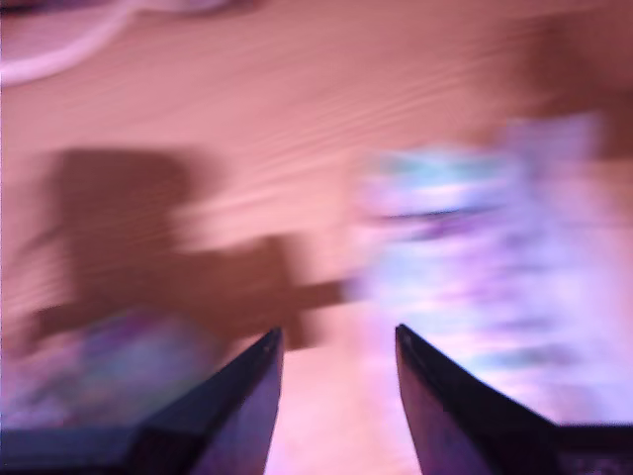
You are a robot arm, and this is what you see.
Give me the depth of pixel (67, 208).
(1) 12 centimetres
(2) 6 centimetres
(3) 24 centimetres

(3) 24 centimetres

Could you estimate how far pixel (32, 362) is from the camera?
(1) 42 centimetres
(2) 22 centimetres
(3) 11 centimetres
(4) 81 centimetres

(2) 22 centimetres

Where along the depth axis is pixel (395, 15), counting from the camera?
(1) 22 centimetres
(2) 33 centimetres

(2) 33 centimetres

